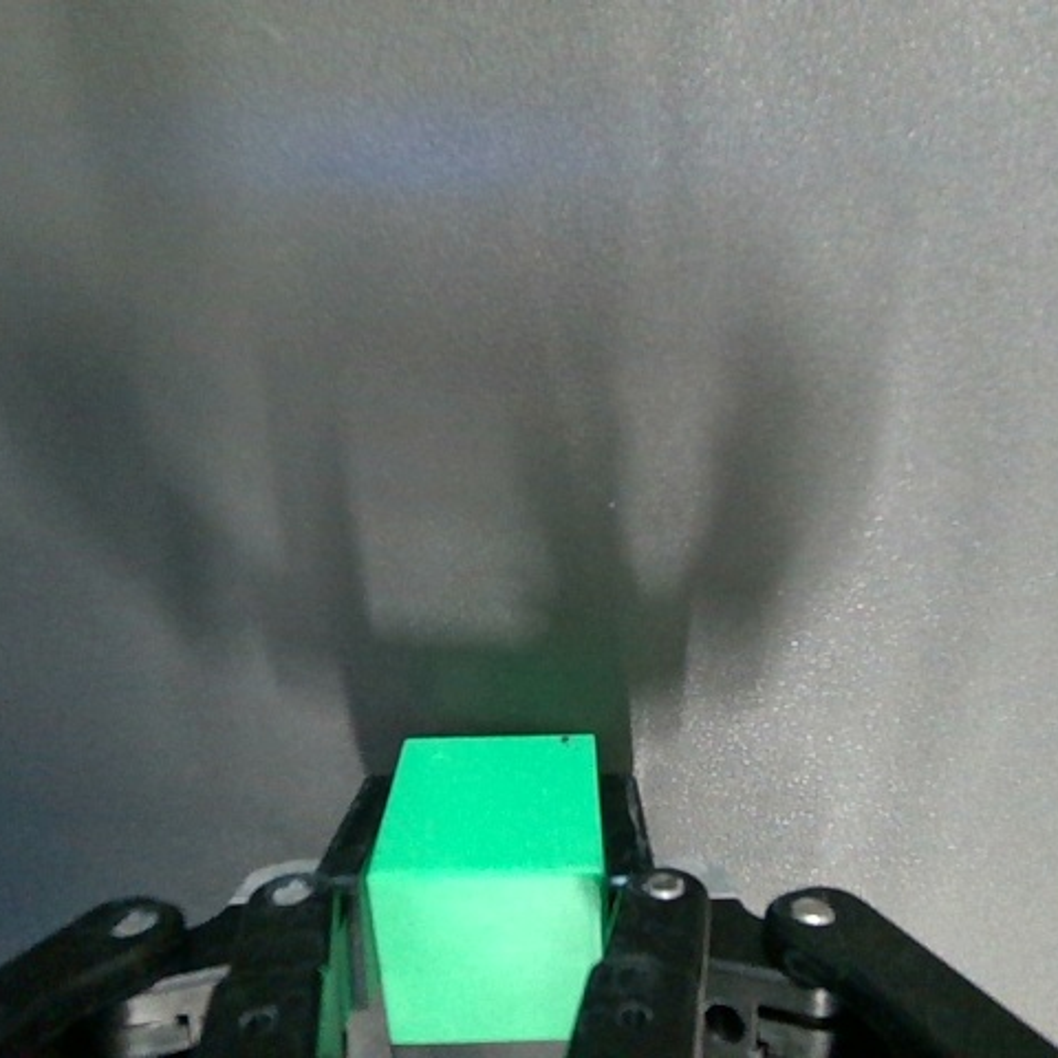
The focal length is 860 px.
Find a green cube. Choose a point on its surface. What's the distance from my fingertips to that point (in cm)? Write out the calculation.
Where the fingertips would meet: pixel (502, 861), depth ≈ 16.4 cm
Green cube: pixel (488, 882), depth ≈ 11.8 cm
Ahead = object depth - fingertip depth = 11.8 - 16.4 = -4.6 cm
Right of the fingertips ≈ 0.1 cm
Down from the fingertips ≈ -1.5 cm
Straight-line distance = √(ahead² + right² + down²) = √((-4.6)² + 0.1² + (-1.5)²) = 4.8 cm
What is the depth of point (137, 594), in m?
0.152
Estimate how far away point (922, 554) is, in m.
0.133
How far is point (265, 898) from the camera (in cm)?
11.6
